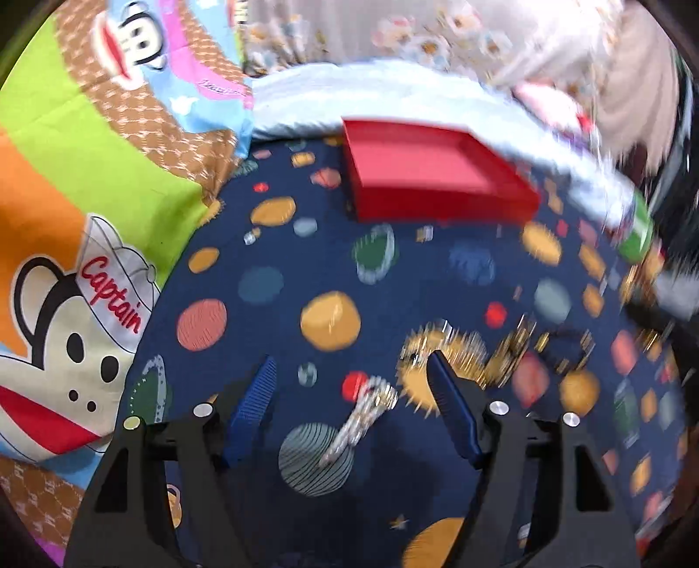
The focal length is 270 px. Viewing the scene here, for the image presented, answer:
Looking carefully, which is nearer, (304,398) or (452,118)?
(304,398)

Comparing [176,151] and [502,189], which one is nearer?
[176,151]

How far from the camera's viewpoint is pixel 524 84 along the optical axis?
2.597 feet

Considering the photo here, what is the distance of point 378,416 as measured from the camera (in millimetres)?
161

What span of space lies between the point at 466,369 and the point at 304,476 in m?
0.14

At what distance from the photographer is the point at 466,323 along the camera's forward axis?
0.21 meters

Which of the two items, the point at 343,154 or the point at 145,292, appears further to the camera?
the point at 343,154

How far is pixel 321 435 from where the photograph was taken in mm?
151

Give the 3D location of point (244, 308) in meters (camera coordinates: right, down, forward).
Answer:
(-0.086, 0.020, 0.209)

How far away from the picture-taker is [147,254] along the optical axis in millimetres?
201

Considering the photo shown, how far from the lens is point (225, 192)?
1.066 feet

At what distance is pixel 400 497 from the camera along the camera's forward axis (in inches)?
4.93

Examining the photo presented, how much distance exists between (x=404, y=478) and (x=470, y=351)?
109 millimetres

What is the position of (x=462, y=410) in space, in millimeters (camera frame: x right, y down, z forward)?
(37, 42, 76)

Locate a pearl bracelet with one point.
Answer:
[360,421]

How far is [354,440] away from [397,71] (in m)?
1.22

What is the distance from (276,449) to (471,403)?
0.13 metres

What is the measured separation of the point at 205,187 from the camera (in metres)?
0.30
